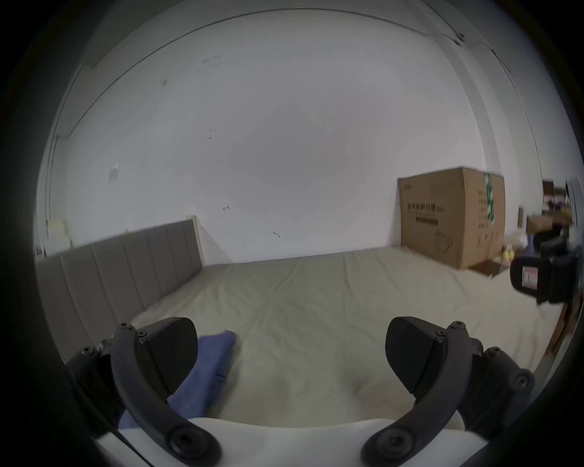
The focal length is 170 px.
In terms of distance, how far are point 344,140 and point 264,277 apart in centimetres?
102.6

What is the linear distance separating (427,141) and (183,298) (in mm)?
2006

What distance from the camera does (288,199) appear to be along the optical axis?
1123 millimetres

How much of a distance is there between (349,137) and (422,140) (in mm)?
687

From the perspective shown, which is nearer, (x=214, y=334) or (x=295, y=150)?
(x=214, y=334)

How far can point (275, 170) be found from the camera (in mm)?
1087

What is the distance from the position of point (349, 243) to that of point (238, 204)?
812 mm

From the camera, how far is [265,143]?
1.052m

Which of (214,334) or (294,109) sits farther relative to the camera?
(294,109)

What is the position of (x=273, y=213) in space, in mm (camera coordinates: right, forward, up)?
(-125, 1138, 135)

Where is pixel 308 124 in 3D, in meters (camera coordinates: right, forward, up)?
(0.113, 1.027, 0.750)

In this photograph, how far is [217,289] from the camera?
30.09 inches

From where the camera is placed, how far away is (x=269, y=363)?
1.094 ft

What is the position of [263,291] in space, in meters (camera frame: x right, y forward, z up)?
(-0.127, 0.715, -0.249)

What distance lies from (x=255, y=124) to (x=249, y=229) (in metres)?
0.739

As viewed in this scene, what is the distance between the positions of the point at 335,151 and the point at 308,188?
0.329 m

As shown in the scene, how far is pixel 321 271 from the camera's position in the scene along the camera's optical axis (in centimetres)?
85.3

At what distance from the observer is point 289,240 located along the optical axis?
116.7 cm

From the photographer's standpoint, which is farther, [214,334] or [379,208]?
[379,208]

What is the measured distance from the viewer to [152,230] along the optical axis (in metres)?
0.716

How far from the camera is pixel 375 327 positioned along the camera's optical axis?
39.8 centimetres
